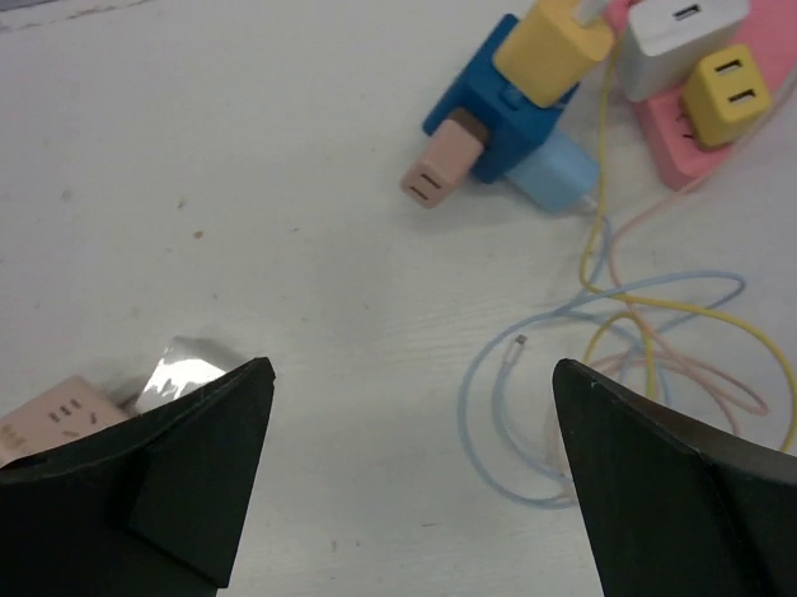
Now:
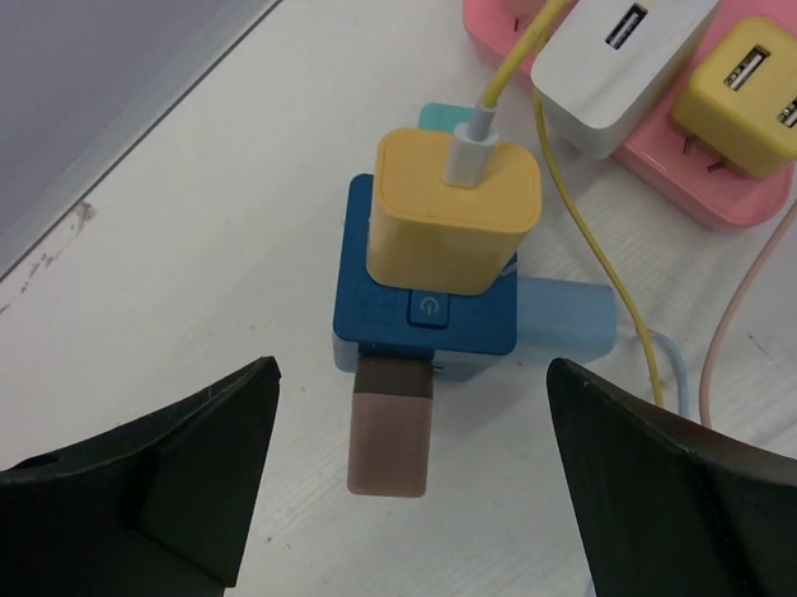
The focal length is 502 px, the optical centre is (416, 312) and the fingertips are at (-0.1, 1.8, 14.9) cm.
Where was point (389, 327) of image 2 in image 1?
[488, 90]
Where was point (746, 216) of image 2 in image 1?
[689, 171]
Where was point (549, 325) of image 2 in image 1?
[555, 158]
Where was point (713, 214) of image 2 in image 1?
[673, 163]
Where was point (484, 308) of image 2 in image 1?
[535, 120]
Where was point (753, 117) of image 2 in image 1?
[717, 94]
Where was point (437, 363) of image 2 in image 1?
[493, 139]
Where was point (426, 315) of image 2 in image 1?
[509, 97]
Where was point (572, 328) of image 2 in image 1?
[566, 168]
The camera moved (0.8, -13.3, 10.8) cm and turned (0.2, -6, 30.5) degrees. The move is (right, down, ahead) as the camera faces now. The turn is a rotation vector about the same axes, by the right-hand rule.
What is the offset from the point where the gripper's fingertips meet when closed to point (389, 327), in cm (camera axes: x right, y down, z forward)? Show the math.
Match in image 1: (488, 90)
Lens distortion: small
With the camera's turn undone = (488, 90) rotated by (-0.2, 6, -30.5) degrees = (416, 71)
Disparity in y = 71 - 327 = -256 px
Pixels from centre = 71 - 312 = -241 px
Depth = (focal length * move down - pixels from centre * move ahead) / disparity = (502 * (-13.3) - (-241) * 10.8) / (-256) = (-6676.6 - (-2602.8)) / (-256) = -4073.8 / (-256) = 15.9 cm
Right of the camera = (x - centre x) * depth / focal length = (389 - 416) * 15.9 / 502 = -0.9 cm
Down from the camera = (y - centre y) * depth / focal length = (327 - 312) * 15.9 / 502 = 0.5 cm
Offset = (right, down, depth) - fingertips = (-0.9, 0.5, 15.9) - (-0.1, 1.8, 14.9) = (-0.8, -1.3, 1.0) cm
If I closed now, would that point be between the fingertips? no
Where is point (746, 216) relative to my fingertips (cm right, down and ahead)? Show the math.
Match in image 1: (689, 171)
Lens distortion: small
With the camera's turn undone = (689, 171) rotated by (-0.2, 6, -30.5) degrees = (640, 26)
Disparity in y = 26 - 216 = -190 px
Pixels from centre = 26 - 312 = -286 px
Depth = (focal length * move down - pixels from centre * move ahead) / disparity = (502 * (-13.3) - (-286) * 10.8) / (-190) = (-6676.6 - (-3088.8)) / (-190) = -3587.8 / (-190) = 18.9 cm
Right of the camera ~ 12.6 cm
Down from the camera ~ -3.7 cm
Offset = (right, down, depth) - fingertips = (12.6, -3.7, 18.9) - (-0.1, 1.8, 14.9) = (12.7, -5.5, 4.0) cm
If I closed now, would that point be between the fingertips? no
